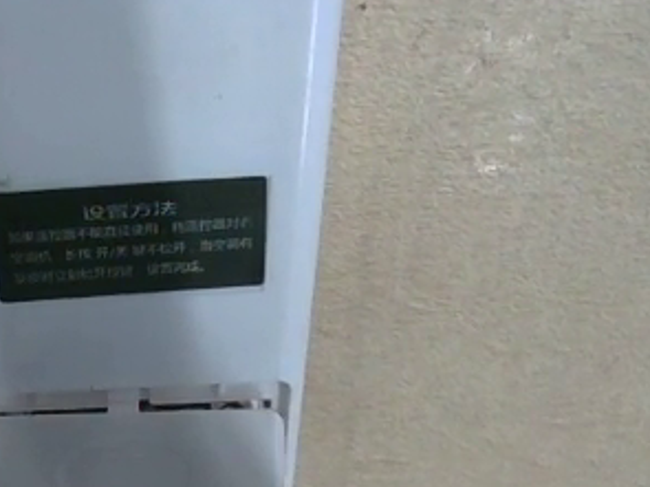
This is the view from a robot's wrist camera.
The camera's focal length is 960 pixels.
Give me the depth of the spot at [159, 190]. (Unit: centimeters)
11.4 cm.

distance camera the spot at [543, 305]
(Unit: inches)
6.7 in.

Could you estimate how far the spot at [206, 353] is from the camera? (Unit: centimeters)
12.8 cm.

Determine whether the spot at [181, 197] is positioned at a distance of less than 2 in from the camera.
No.

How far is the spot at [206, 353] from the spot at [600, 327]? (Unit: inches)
3.1 in.

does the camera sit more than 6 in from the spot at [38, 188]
No.

